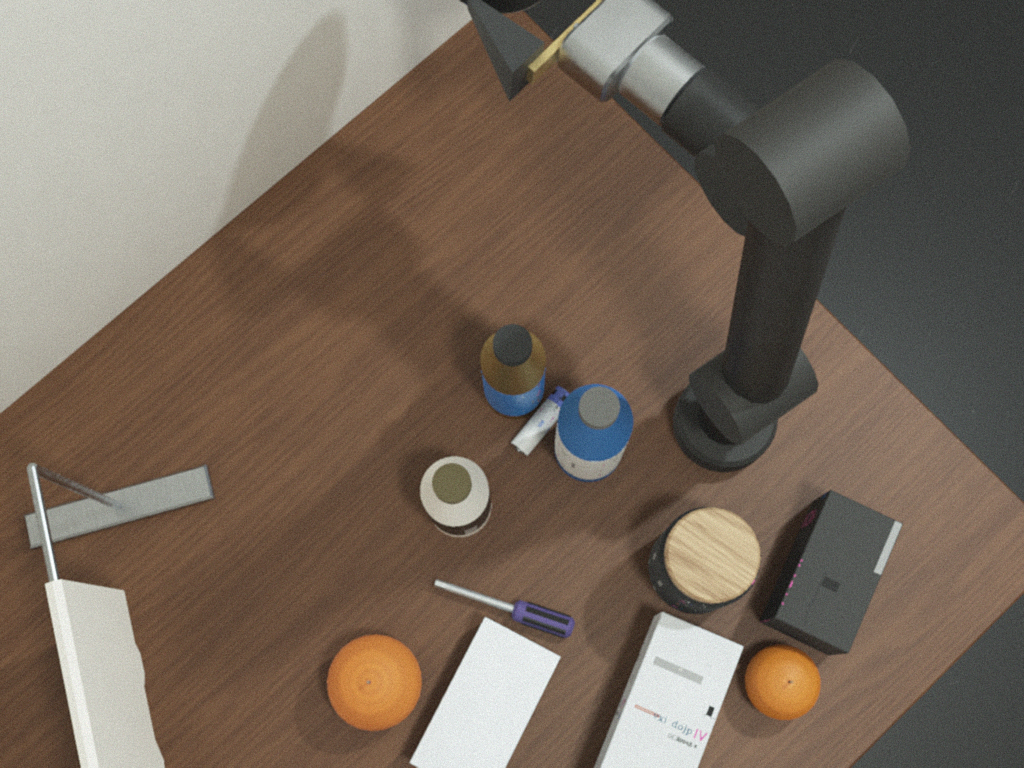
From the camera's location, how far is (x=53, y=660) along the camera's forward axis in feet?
3.569

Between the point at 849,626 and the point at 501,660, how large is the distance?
0.908 ft

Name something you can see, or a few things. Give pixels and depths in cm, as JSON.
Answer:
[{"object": "battery", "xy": [540, 422], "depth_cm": 111.2}, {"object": "bottle", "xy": [456, 496], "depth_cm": 98.4}]

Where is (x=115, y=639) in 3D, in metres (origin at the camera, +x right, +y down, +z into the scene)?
(-0.295, 0.190, 0.964)

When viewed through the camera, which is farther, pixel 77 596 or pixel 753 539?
pixel 753 539

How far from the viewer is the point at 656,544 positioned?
1.057 meters

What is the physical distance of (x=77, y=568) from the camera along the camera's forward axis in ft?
3.626

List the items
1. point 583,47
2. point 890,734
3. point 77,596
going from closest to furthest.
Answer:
point 583,47 → point 77,596 → point 890,734

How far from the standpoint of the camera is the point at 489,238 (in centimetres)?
116.9

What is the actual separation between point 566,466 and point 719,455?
0.129m

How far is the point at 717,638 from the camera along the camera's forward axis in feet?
3.348

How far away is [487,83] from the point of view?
1.204m

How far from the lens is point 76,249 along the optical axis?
1.015 metres

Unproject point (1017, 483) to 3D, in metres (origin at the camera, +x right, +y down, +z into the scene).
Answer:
(0.681, 0.134, 1.747)

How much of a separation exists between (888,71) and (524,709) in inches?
48.56

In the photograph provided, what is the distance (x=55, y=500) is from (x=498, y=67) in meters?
0.559

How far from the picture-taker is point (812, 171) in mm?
620

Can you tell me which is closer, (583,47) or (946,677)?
(583,47)
